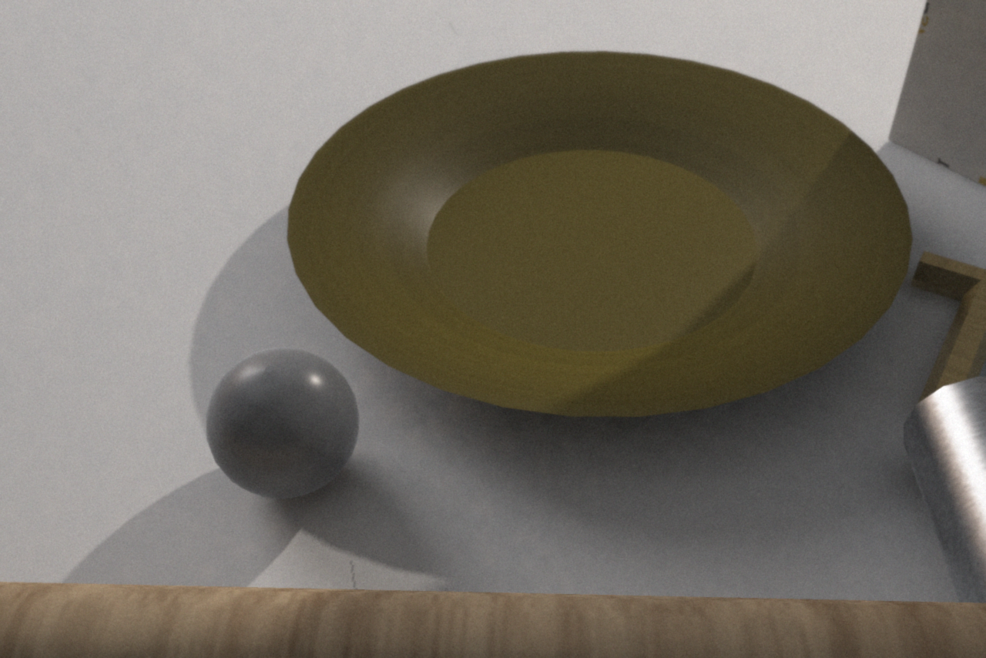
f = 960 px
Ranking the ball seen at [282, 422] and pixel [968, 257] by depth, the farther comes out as pixel [968, 257].
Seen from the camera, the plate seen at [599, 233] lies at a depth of 0.256 meters.
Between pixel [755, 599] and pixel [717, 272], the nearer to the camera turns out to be pixel [755, 599].
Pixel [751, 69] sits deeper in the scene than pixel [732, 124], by 0.049 meters.
